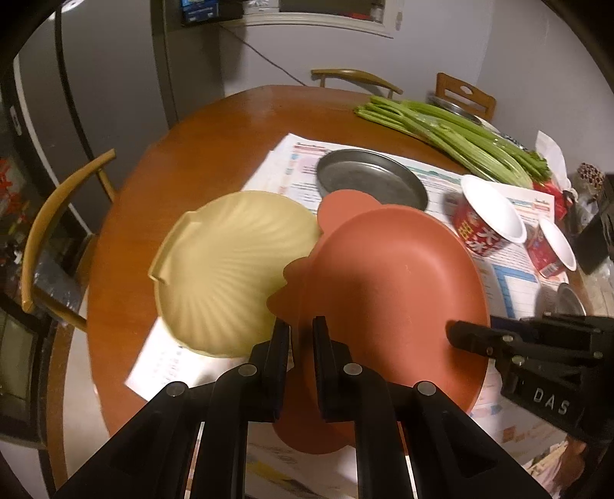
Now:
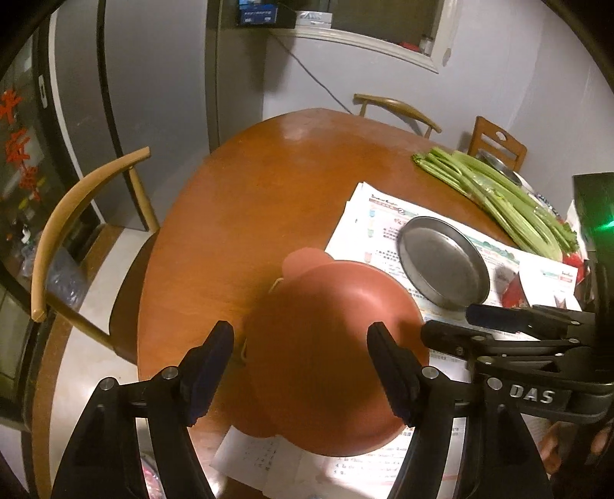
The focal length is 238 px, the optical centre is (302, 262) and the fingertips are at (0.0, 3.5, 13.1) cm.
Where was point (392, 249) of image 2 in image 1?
[311, 182]
